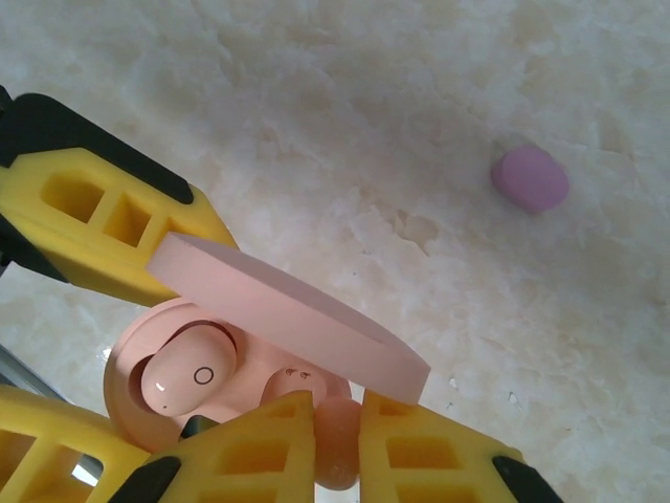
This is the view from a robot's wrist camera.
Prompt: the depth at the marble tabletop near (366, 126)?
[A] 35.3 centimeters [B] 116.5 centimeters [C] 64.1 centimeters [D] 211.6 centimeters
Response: A

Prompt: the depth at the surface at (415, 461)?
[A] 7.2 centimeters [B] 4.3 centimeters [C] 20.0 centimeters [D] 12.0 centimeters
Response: A

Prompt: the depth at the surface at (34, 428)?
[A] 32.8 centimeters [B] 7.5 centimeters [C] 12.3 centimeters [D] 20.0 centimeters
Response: B

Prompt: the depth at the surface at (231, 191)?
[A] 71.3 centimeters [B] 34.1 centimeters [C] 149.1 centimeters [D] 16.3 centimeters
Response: B

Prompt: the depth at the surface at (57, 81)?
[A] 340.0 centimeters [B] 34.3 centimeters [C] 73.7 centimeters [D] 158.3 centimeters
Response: B

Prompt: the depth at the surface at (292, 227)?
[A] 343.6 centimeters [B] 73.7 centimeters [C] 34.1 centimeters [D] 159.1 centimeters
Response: C

